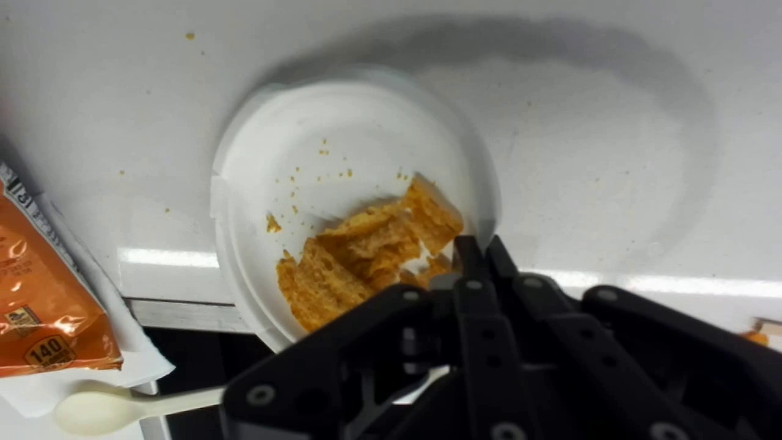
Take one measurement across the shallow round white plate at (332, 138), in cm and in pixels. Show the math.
Actual size ~ 12.0 cm
Opposite edges: (217, 247), (464, 119)
Apparent size = sqrt((464 - 217)**2 + (247 - 119)**2) = 278 px
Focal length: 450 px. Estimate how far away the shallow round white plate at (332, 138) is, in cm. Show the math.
Distance from the camera = focal length * actual size / apparent size = 450 * 12.0 / 278 = 19.4 cm
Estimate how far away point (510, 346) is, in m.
0.09
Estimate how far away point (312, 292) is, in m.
0.19
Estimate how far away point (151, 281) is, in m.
0.25
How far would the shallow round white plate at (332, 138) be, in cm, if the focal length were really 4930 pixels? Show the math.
Distance from the camera = focal length * actual size / apparent size = 4930 * 12.0 / 278 = 212.8 cm
